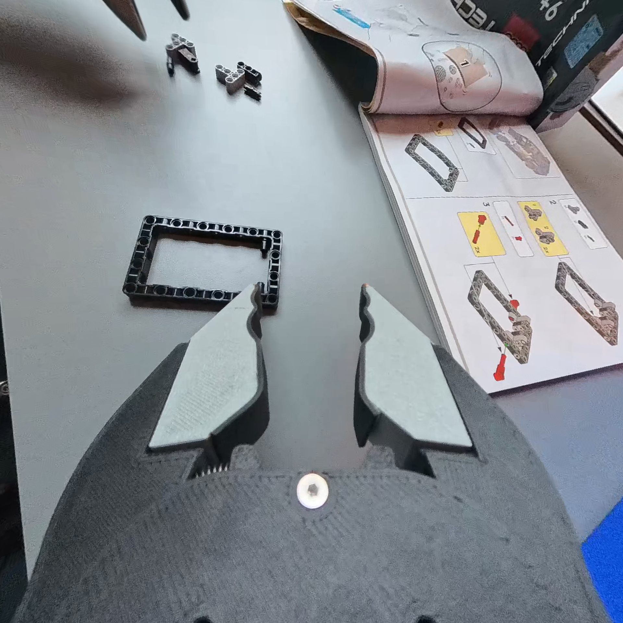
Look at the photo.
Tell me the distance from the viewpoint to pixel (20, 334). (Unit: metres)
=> About 0.138 m.
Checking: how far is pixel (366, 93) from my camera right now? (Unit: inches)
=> Approximately 10.3 in.
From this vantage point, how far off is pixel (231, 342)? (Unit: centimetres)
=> That's 9.3 cm.
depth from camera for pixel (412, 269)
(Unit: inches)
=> I'd estimate 7.7 in.
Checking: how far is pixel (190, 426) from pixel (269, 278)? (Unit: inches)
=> approx 4.4 in
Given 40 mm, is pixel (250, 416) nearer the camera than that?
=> No
